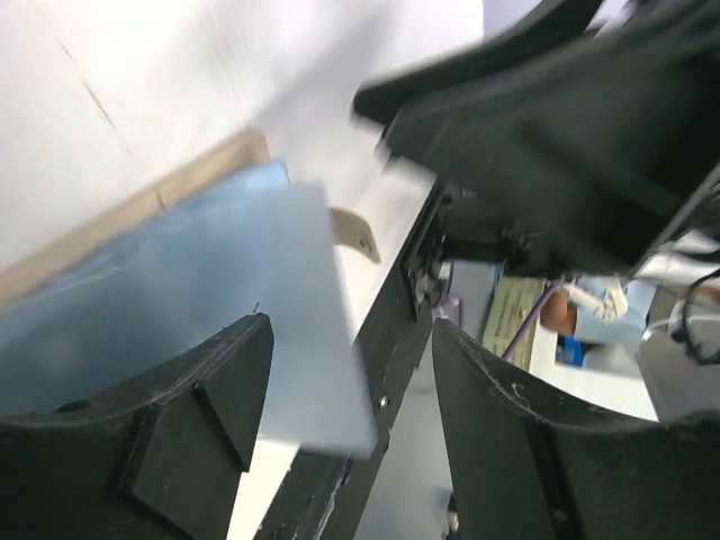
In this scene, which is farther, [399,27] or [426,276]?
[426,276]

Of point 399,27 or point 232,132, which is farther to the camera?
point 399,27

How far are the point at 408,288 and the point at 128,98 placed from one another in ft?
0.90

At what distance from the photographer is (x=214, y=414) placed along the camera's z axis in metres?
0.09

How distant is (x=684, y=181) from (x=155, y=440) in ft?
0.46

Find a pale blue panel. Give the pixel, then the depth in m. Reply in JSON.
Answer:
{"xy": [225, 293], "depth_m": 0.158}

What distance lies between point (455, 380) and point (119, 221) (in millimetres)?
103

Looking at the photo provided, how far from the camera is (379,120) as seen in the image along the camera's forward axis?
0.581ft

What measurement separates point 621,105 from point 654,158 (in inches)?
0.76

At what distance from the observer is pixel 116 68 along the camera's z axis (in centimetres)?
12.1

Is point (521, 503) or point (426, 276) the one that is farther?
point (426, 276)

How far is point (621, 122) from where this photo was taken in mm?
118

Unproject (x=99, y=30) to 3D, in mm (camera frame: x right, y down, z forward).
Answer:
(-71, -65, 116)

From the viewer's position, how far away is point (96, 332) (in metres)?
0.12

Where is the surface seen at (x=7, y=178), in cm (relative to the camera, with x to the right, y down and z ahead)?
(-8.3, -2.2, 10.1)

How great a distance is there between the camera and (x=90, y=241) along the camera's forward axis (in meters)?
0.12

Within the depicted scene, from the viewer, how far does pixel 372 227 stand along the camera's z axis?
0.980 feet

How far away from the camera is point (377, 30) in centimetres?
26.8
